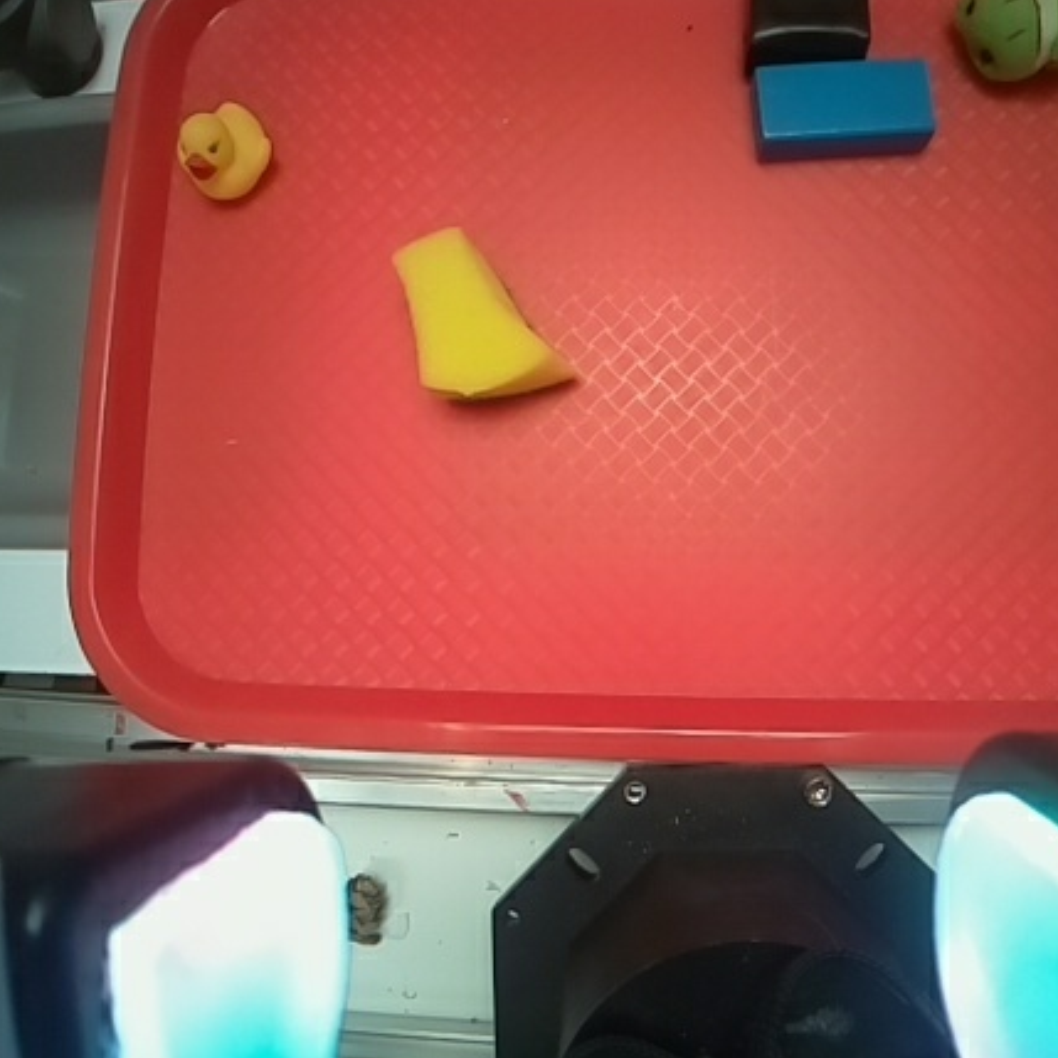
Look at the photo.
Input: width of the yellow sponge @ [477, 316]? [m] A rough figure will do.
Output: approx. 0.04 m
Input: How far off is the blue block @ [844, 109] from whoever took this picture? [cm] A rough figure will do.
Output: approx. 28 cm
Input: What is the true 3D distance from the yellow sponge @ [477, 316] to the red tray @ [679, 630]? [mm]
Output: approx. 124 mm
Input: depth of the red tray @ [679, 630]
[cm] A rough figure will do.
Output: approx. 28 cm
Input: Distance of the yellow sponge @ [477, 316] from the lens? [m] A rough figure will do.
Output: approx. 0.26 m
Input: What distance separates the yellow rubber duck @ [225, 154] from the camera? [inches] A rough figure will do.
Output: approx. 11 in
